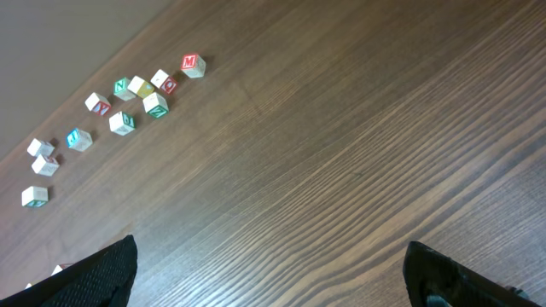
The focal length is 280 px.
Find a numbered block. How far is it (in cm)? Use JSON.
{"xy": [194, 65], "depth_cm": 49.4}
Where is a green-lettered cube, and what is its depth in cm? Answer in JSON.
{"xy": [156, 107], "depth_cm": 49.8}
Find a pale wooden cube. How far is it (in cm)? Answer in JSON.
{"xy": [40, 147], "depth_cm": 57.5}
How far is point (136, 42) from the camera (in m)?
0.613
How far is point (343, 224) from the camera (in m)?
0.359
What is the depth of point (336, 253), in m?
0.351
